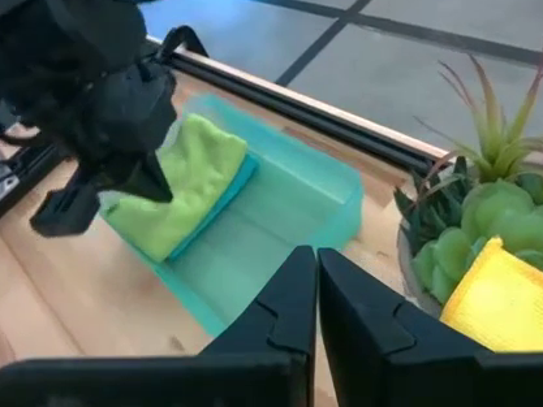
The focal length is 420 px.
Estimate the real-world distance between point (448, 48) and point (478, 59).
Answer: Around 0.13 meters.
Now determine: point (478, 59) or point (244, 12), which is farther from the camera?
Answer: Point (244, 12) is more distant.
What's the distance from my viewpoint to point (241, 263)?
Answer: Depth: 0.44 meters.
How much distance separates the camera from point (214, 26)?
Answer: Roughly 2.40 meters from the viewpoint.
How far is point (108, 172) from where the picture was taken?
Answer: 0.36 meters.
